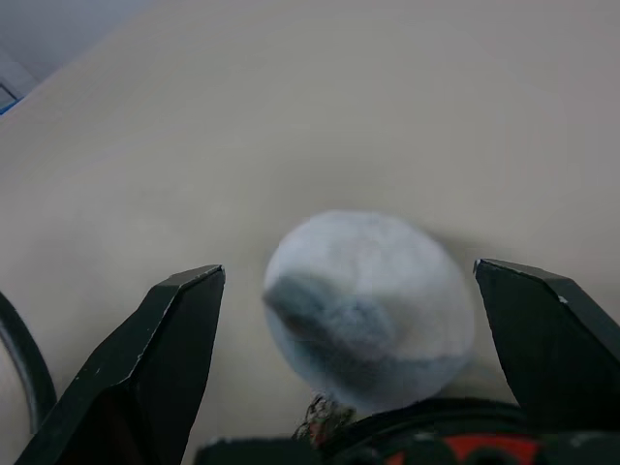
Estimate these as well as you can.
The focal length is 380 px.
**Question:** How far is the surface at column 517, row 287 from me, looking through this camera?
(A) 8.4 cm
(B) 14.9 cm
**Answer:** A

**Question:** How far is the surface at column 371, row 334 from me, looking through this camera?
(A) 16.2 cm
(B) 9.4 cm
**Answer:** B

**Question:** How far is the surface at column 401, row 356 from me, looking through this camera?
(A) 30.1 cm
(B) 9.3 cm
(C) 5.2 cm
(D) 16.8 cm
**Answer:** B

